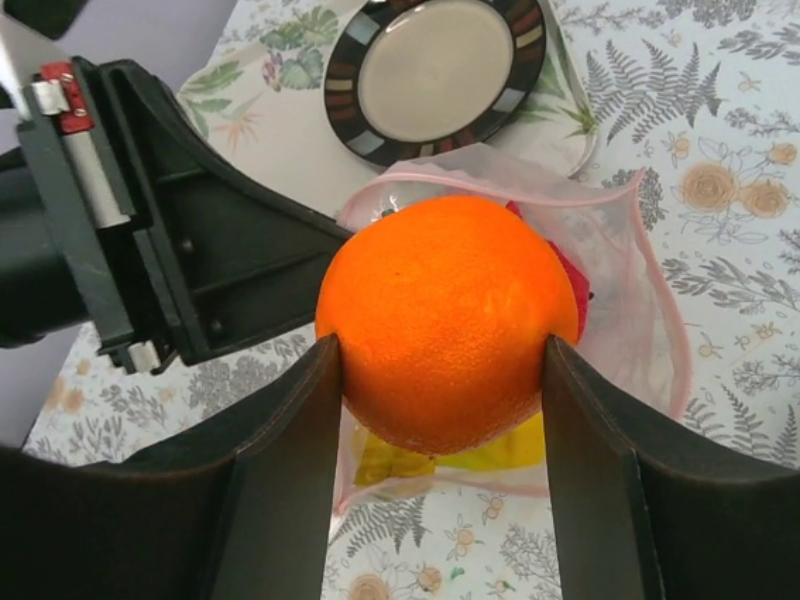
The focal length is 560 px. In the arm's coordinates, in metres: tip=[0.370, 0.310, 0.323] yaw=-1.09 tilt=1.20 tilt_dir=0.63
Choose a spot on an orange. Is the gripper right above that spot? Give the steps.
Orange: at (449, 294)
Going straight down, the gripper lands at: (446, 349)
Error right in the picture ~ 0.007 m
Error up in the picture ~ 0.010 m
Picture right, in the arm's axes = (cos(yaw), sin(yaw)) = (cos(-1.09), sin(-1.09)) = (0.462, -0.887)
Picture up, in the arm's axes = (-sin(yaw), cos(yaw)) = (0.887, 0.462)
Move = error right * picture right + error up * picture up = 0.007 * (0.462, -0.887) + 0.010 * (0.887, 0.462) = (0.012, -0.002) m
Goal = tip + move = (0.370, 0.310) + (0.012, -0.002) = (0.382, 0.308) m
Length of the move = sqrt(0.012**2 + (-0.002)**2) = 0.012 m
Lined up (within 0.02 m)? 0.012 < 0.02, so yes
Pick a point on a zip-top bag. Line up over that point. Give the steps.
Zip-top bag: at (642, 301)
Going straight down, the gripper lands at: (446, 349)
Error right in the picture ~ 0.039 m
Error up in the picture ~ 0.083 m
Picture right, in the arm's axes = (cos(yaw), sin(yaw)) = (cos(-1.09), sin(-1.09)) = (0.462, -0.887)
Picture up, in the arm's axes = (-sin(yaw), cos(yaw)) = (0.887, 0.462)
Move = error right * picture right + error up * picture up = 0.039 * (0.462, -0.887) + 0.083 * (0.887, 0.462) = (0.092, 0.004) m
Goal = tip + move = (0.370, 0.310) + (0.092, 0.004) = (0.462, 0.314) m
Length of the move = sqrt(0.092**2 + 0.004**2) = 0.092 m
Lined up to begin with (within 0.02 m)? 0.092 >= 0.02, so no
